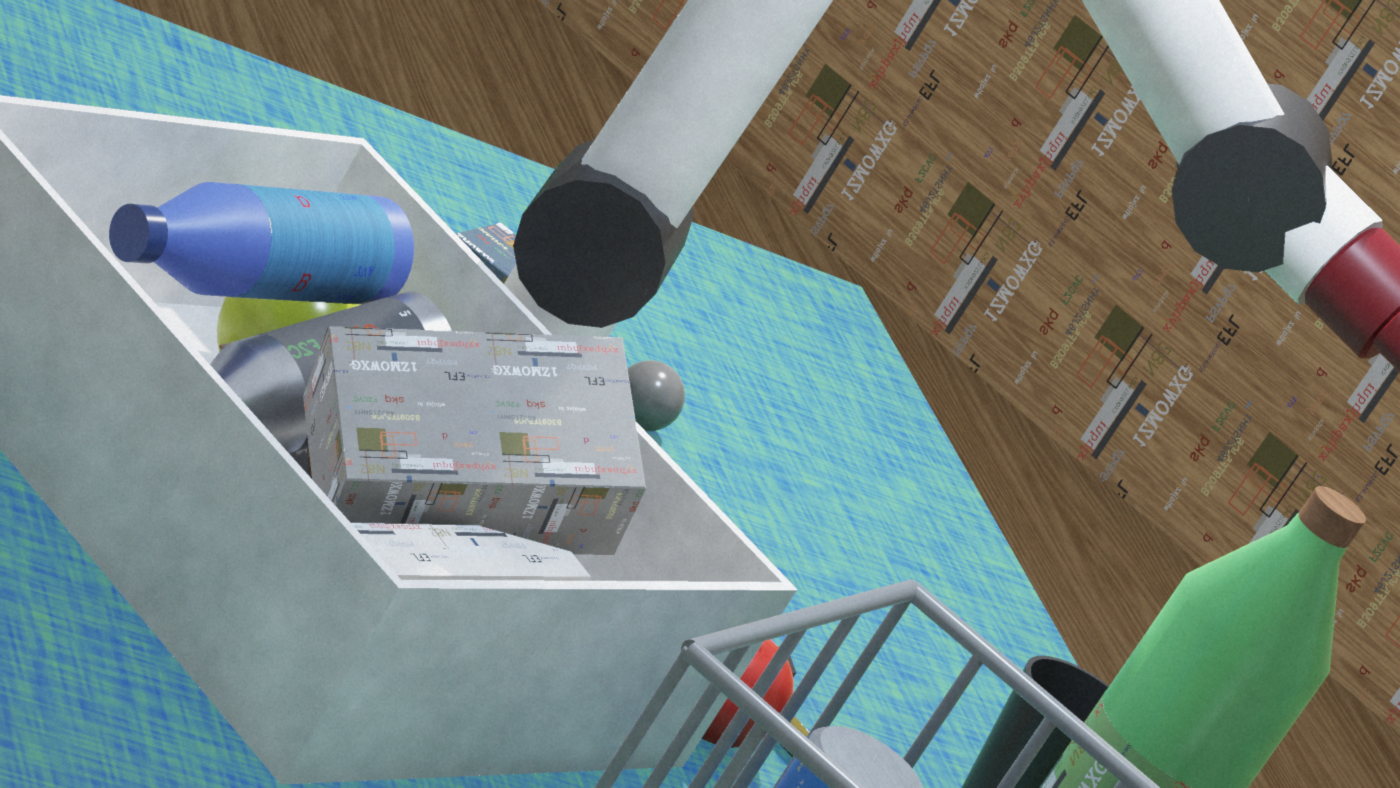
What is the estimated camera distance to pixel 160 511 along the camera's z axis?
2151 millimetres

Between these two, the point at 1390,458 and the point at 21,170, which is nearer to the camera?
the point at 21,170

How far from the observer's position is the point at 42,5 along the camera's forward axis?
8.967ft

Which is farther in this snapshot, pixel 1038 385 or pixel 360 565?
pixel 1038 385

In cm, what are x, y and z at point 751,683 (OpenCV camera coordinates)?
(2.7, 15.2, 233.0)

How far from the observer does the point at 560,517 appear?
2.22 meters

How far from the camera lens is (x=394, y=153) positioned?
2.83 metres

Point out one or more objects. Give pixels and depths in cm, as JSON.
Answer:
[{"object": "bottle", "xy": [1226, 660], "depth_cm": 221.5}, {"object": "box", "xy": [477, 432], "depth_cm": 219.9}]

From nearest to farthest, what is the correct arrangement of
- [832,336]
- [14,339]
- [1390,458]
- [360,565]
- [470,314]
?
[360,565] → [14,339] → [470,314] → [832,336] → [1390,458]

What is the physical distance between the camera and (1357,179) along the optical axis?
5.54 m

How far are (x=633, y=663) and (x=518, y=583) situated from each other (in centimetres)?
12.8

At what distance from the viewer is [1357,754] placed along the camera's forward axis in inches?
213.64

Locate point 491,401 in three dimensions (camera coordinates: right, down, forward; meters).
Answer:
(-0.104, 0.004, 2.212)

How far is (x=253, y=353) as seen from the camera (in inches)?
89.68

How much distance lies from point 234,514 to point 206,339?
1.135 ft

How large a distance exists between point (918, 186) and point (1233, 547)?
650 mm

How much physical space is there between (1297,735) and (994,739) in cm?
304.9

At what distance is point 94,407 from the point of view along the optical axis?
7.161 ft
